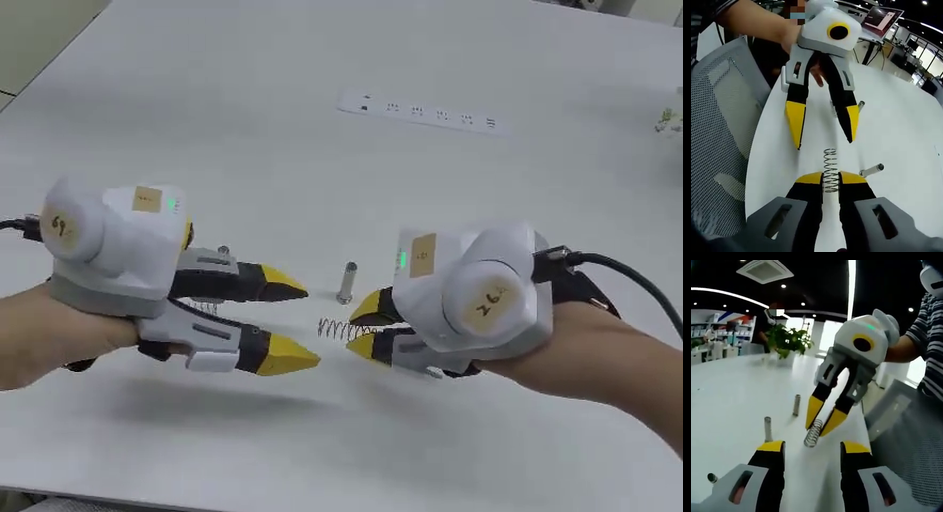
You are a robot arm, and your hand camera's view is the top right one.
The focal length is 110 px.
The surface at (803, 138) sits 208 millimeters from the camera.
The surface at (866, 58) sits 648 millimeters from the camera.
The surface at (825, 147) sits 203 millimeters from the camera.
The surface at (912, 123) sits 280 millimeters from the camera.
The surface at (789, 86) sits 112 millimeters from the camera.
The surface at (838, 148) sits 204 millimeters from the camera.
